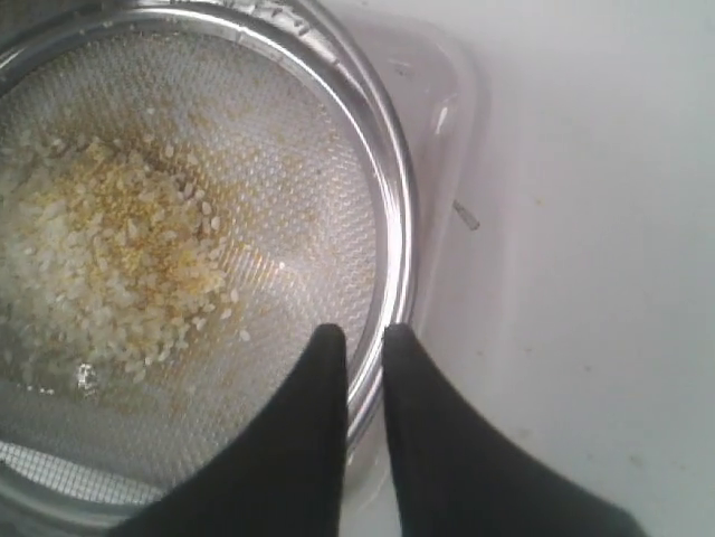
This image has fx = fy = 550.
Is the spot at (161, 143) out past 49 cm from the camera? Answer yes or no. No.
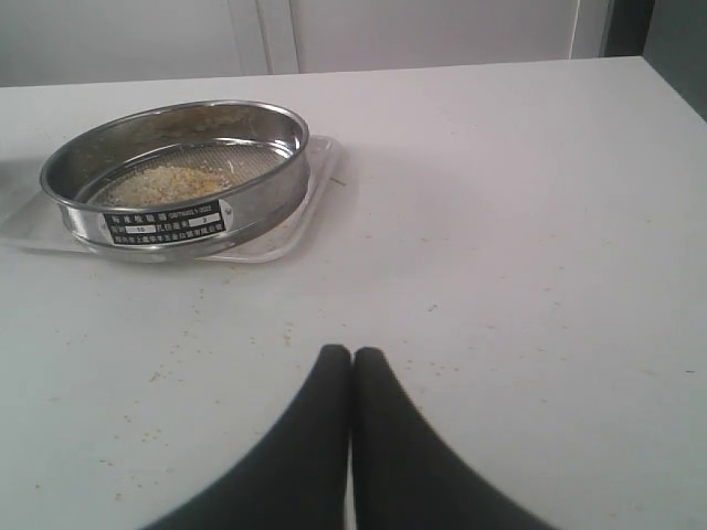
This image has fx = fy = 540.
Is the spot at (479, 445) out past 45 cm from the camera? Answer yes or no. No.
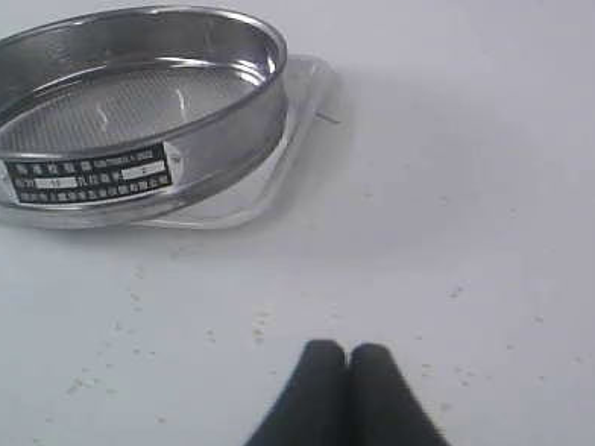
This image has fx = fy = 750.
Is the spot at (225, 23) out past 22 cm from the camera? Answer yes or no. Yes.
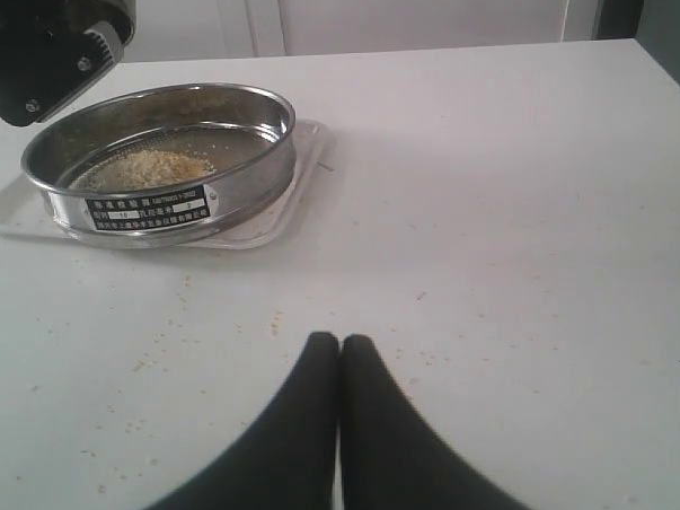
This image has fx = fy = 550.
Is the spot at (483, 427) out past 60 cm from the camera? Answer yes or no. No.
